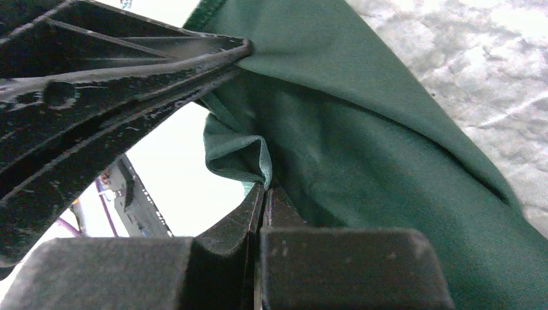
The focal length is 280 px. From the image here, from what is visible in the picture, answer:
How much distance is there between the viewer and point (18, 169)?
0.086 metres

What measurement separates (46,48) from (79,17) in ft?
0.084

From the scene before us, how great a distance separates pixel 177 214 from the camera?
288 mm

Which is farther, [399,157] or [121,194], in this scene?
[121,194]

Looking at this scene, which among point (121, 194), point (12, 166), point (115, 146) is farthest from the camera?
point (121, 194)

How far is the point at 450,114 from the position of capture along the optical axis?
101 millimetres

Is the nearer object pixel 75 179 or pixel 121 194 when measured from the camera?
pixel 75 179

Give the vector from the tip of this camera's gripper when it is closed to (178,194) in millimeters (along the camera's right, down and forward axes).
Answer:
(-94, 21, 126)

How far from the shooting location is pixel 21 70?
9.7cm

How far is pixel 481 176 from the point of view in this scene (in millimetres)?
95

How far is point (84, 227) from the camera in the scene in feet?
1.868

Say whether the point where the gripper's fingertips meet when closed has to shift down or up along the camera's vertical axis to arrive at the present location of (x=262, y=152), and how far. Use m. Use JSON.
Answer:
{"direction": "up", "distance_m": 0.019}

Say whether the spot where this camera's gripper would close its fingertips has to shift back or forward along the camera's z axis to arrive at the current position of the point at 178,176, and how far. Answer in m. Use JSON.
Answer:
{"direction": "forward", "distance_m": 0.117}

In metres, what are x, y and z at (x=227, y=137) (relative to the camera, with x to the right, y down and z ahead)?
(-0.027, -0.008, 0.149)

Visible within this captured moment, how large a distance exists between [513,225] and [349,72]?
0.077m

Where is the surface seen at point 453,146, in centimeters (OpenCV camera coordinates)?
(6.0, -0.3, 9.6)

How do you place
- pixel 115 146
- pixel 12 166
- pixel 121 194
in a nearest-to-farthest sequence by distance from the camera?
pixel 12 166 < pixel 115 146 < pixel 121 194

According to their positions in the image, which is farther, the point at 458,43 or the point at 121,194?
the point at 121,194

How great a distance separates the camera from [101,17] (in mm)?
126

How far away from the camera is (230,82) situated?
0.158 meters

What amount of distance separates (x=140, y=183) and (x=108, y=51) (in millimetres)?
259

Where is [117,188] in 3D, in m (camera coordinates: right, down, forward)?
(-0.223, 0.048, 0.383)

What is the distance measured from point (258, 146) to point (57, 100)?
0.081 meters

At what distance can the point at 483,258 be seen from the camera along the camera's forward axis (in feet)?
0.303

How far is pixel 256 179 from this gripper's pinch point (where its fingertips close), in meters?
0.008

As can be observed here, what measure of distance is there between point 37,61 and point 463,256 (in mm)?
169

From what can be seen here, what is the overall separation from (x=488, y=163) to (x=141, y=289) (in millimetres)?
108
